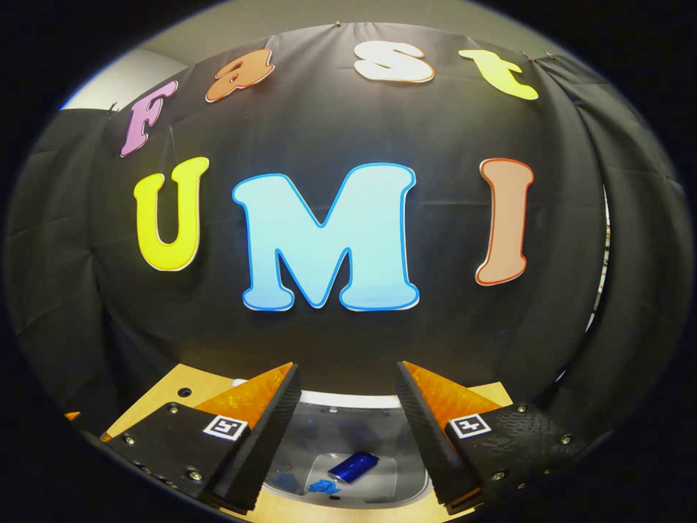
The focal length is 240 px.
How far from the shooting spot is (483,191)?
0.370m

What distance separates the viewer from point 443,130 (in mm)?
356

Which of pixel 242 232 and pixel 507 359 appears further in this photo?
pixel 507 359

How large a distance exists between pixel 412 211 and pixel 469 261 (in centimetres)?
15.6

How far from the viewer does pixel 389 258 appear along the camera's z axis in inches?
15.49

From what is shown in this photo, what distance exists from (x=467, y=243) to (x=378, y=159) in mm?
238

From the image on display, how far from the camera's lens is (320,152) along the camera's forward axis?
0.385 m

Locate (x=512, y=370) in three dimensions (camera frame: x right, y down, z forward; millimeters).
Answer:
(491, 360, 493)

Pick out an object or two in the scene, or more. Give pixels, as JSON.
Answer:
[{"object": "bin", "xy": [345, 398]}, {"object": "blue pop can", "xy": [353, 466]}]

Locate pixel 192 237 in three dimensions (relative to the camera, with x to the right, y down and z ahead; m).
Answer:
(-0.348, -0.063, 0.436)

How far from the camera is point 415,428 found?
0.084m

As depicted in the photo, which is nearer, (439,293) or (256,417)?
(256,417)

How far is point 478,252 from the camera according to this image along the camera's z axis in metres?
0.400

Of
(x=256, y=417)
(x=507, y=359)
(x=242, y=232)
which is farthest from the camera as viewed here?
(x=507, y=359)

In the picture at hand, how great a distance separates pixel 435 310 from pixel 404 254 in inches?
6.13

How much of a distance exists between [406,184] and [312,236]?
192mm

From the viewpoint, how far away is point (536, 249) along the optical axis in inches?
15.54

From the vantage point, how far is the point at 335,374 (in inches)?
19.62
